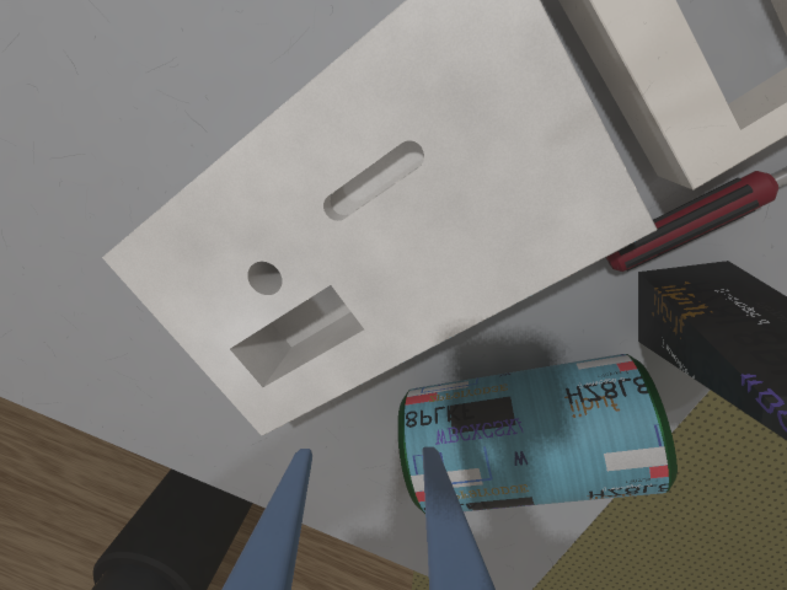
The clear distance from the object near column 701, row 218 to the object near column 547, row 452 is 4.1 cm.
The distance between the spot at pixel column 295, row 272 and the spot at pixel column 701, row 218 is 18.1 cm.
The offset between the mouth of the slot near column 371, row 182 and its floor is 1.1 cm.
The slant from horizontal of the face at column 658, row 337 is 90°.
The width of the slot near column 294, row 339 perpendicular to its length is 2.6 cm.
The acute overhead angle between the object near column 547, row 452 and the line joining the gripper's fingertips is 15°.
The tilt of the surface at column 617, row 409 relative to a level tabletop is 50°.
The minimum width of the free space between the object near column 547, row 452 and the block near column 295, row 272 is 2.6 cm.
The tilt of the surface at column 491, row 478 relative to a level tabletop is 9°.
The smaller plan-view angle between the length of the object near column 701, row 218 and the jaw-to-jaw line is 31°.
